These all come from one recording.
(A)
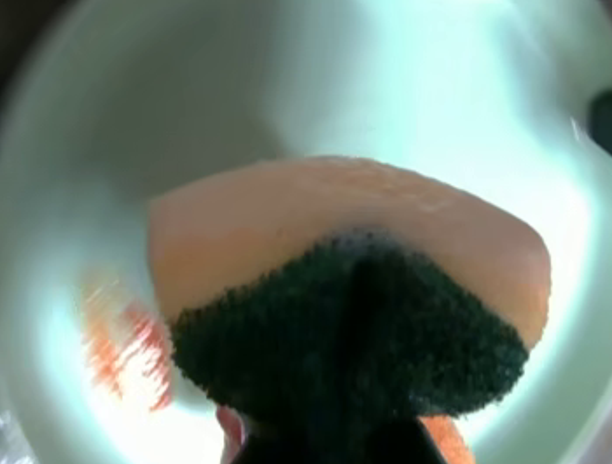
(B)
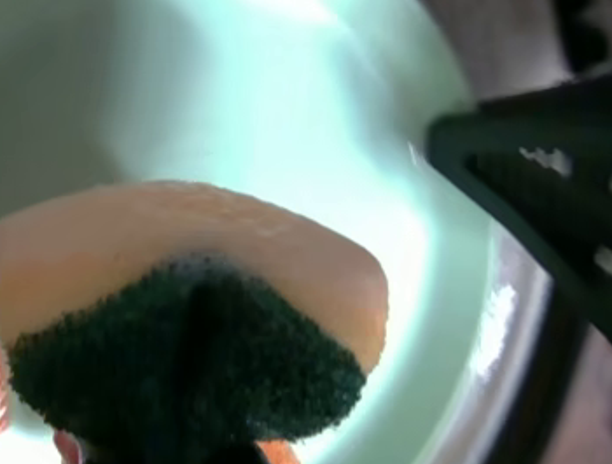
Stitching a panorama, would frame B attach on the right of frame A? yes
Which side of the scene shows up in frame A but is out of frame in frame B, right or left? left
